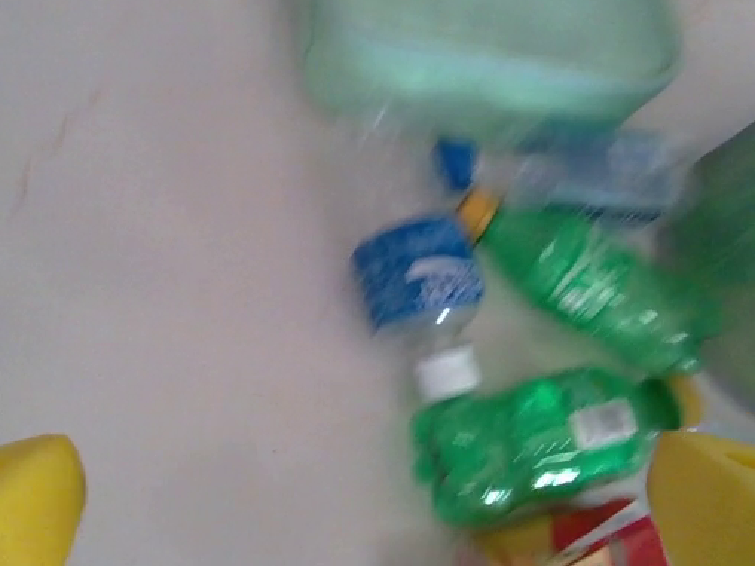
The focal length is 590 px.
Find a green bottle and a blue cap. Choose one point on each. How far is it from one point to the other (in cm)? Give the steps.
Green bottle: at (543, 440), depth ≈ 27.7 cm
Blue cap: at (454, 155), depth ≈ 34.3 cm
Offset across the image ≈ 14.9 cm
Depth offset = 34.3 - 27.7 = 6.6 cm
Total distance = √(offset across the image² + depth offset²) = √(14.9² + 6.6²) = 16.3 cm
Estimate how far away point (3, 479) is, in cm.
7.6
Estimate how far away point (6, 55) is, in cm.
35.1
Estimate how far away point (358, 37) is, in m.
0.305
